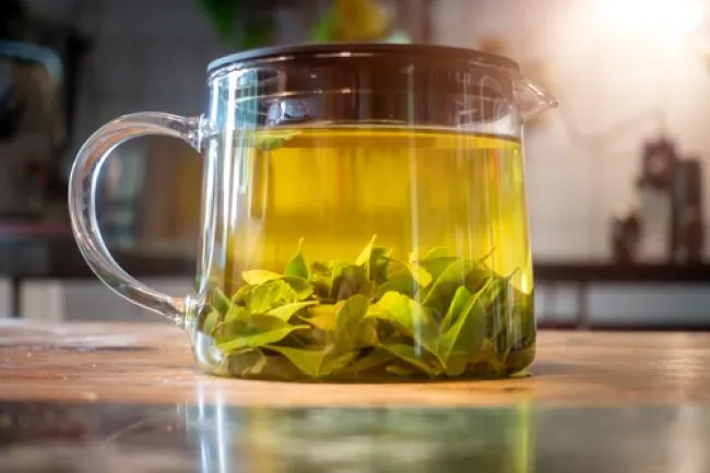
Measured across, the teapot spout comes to 1.6 centimeters.
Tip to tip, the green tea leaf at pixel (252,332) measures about 3.2 centimeters.
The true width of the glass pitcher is 15.8 centimeters.
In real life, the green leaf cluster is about 11.2 centimeters long.
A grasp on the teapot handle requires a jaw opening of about 5.2 centimeters.
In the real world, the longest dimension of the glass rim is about 10.6 centimeters.
